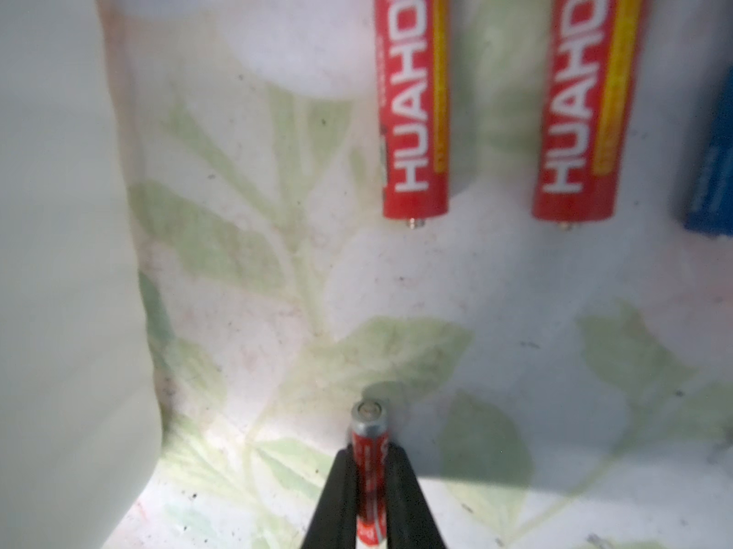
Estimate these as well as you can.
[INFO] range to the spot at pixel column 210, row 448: 0.103 m.
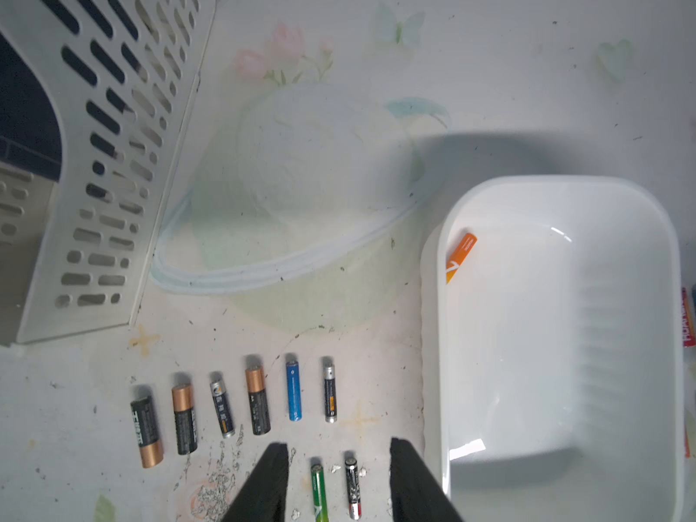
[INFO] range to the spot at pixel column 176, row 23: 0.203 m.
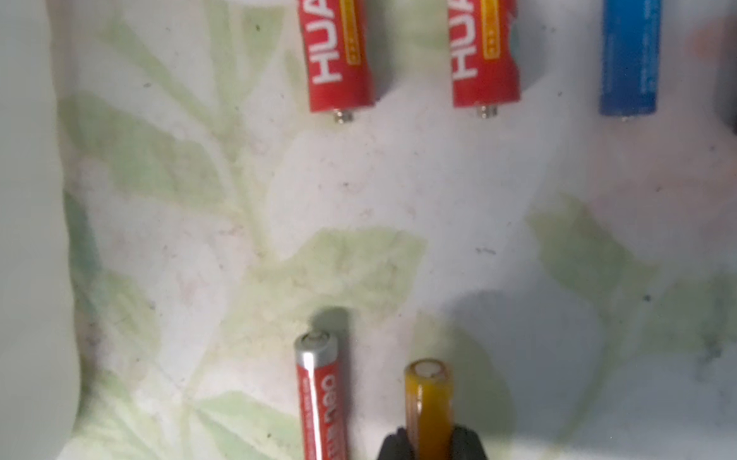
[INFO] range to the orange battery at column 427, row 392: 0.088 m.
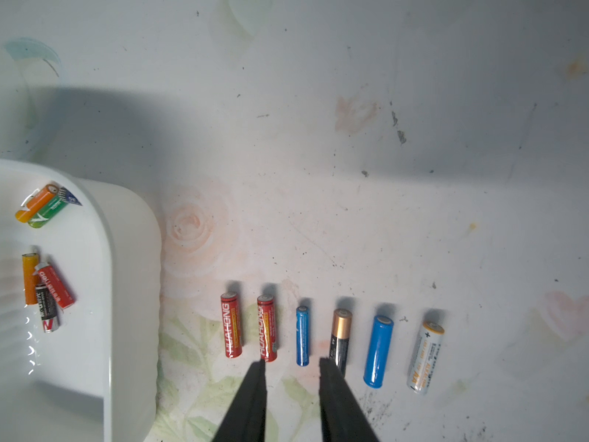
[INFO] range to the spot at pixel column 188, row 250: 0.203 m.
